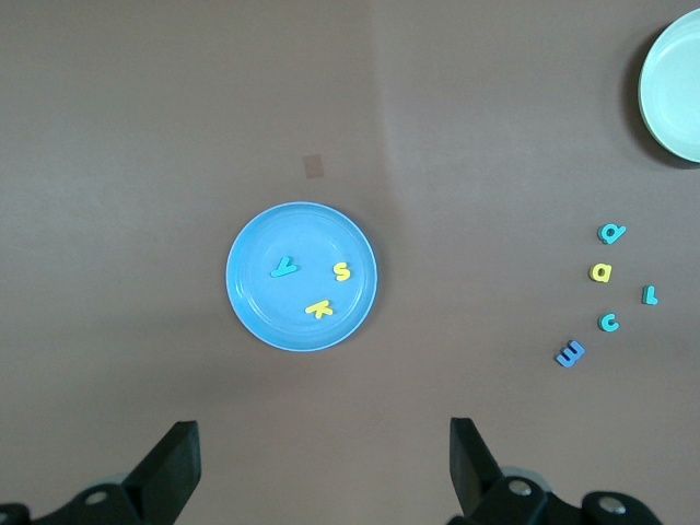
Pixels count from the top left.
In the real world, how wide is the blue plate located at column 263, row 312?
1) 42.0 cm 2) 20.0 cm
2) 20.0 cm
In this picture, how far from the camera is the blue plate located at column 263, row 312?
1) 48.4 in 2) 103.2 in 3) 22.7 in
3) 22.7 in
